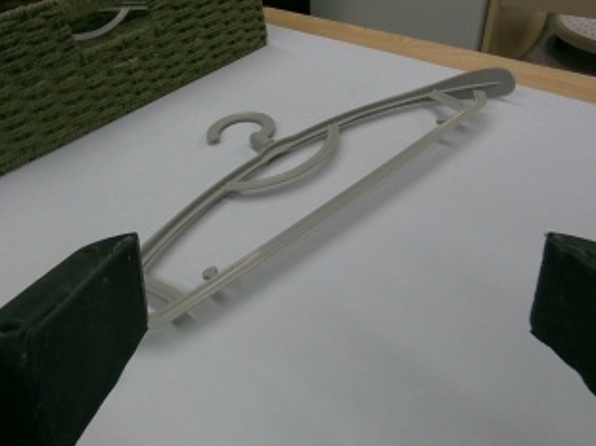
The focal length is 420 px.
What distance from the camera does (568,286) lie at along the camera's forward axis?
3.22 inches

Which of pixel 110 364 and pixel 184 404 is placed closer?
pixel 110 364

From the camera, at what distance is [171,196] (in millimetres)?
340

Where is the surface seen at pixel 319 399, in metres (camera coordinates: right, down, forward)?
(0.011, 0.089, 0.210)

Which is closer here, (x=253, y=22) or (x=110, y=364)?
(x=110, y=364)

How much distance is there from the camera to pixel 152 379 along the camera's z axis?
22.7 centimetres

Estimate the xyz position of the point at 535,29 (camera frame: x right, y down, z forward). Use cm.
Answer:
(95.6, -77.9, 165.4)

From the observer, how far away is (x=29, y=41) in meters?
0.359

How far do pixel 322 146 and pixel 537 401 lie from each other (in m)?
0.234

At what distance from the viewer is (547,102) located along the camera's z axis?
14.84 inches

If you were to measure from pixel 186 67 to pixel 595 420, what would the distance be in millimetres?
472

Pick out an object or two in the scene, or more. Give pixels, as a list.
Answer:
- flat hanger (305, 171)

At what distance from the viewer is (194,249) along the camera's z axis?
29.4 cm

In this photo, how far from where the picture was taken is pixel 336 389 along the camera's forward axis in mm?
213

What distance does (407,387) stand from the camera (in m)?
0.209

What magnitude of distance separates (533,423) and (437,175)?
0.185 meters

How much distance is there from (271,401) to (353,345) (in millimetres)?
53

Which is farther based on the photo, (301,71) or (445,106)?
(301,71)
